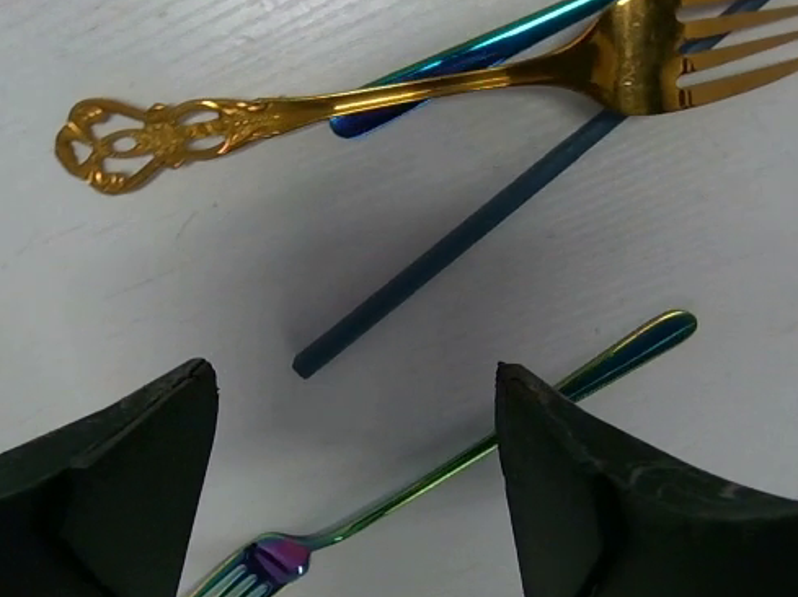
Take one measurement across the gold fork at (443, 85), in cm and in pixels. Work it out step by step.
True span ≈ 16.3 cm
Edges: (55, 150), (686, 45)
Span in pixels = √((686 − 55)² + (150 − 45)²) = 640 px
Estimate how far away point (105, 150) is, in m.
0.175
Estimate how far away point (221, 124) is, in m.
0.170
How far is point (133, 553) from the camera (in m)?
0.100
